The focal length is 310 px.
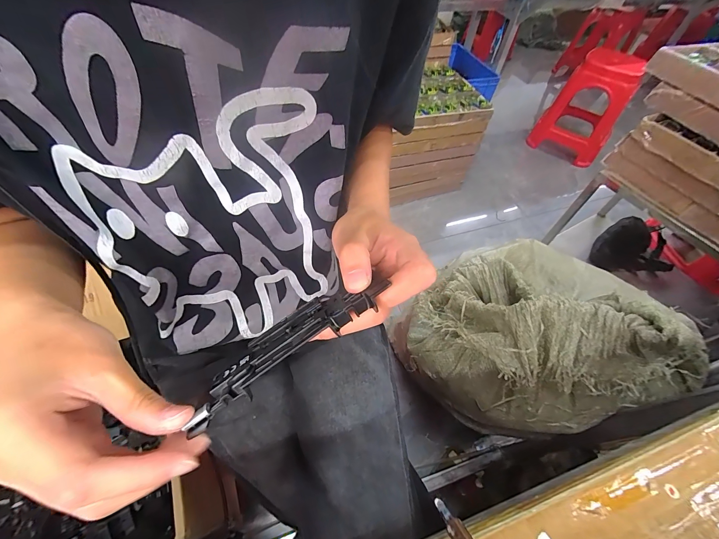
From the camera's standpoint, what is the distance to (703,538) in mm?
151

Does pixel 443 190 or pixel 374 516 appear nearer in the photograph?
pixel 374 516

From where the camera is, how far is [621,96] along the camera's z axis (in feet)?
4.579

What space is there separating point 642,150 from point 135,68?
102.3 centimetres

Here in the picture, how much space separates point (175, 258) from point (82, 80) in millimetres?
141

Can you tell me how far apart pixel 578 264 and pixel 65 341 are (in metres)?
0.761

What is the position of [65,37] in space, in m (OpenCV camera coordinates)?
(-0.147, -0.116, 0.153)

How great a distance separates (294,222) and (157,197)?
103 mm

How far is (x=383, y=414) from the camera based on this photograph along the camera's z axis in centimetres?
37.4

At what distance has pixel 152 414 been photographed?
0.147m

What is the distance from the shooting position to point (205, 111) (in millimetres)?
194

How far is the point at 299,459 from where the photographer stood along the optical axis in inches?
13.84

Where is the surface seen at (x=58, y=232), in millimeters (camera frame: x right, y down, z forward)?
(-215, -26, 218)

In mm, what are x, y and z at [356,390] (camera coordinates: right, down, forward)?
(-3, 149, 375)

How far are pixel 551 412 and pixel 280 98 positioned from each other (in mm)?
504

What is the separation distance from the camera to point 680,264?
44.43 inches

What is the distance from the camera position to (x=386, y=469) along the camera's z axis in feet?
1.119

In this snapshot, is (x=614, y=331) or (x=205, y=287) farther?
(x=614, y=331)

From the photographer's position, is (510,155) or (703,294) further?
(510,155)

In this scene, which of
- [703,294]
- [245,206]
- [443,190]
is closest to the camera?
[245,206]

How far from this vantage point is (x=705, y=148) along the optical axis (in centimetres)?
66.5

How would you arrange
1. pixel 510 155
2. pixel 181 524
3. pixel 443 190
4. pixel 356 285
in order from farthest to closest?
pixel 510 155 > pixel 443 190 > pixel 181 524 > pixel 356 285

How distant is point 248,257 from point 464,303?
0.289 m
